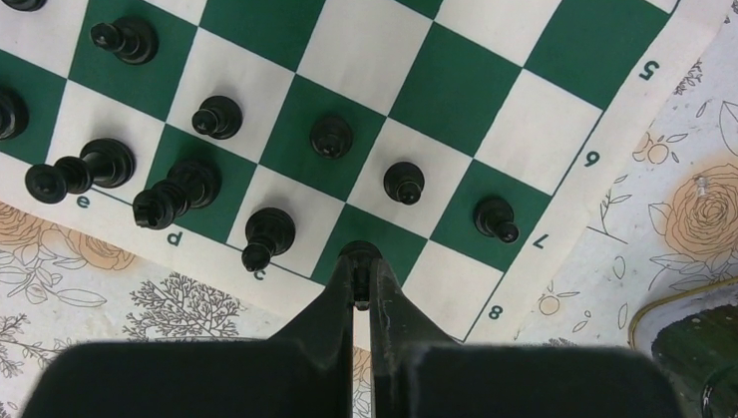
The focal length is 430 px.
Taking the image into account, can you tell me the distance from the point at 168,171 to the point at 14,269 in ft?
0.27

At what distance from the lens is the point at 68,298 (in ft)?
0.60

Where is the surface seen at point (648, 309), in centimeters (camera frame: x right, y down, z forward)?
(12.4, 4.5, 18.9)

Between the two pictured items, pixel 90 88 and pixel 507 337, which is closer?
pixel 90 88

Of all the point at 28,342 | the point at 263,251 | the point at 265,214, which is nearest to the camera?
the point at 263,251

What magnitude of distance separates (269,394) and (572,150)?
0.545 ft

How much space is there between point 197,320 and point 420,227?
105mm

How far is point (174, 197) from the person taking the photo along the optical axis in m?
0.14

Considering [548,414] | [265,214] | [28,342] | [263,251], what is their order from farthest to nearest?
[28,342]
[265,214]
[263,251]
[548,414]

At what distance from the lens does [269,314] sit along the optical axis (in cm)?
18.8

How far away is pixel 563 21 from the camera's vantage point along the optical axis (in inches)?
6.05

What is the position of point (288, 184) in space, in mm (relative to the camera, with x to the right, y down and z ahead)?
(-31, -10, 169)

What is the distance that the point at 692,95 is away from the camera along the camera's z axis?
0.17 meters

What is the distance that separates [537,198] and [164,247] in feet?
0.50

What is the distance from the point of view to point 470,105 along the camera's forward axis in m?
0.16

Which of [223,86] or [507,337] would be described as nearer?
[223,86]

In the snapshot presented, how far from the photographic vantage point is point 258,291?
0.18 meters

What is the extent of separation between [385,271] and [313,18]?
0.09 m

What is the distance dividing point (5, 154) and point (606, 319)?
258 mm

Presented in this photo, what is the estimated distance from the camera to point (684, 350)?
0.542 feet

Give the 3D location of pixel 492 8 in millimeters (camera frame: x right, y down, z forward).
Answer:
(43, -71, 152)

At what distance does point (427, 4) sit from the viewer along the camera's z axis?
0.15 metres
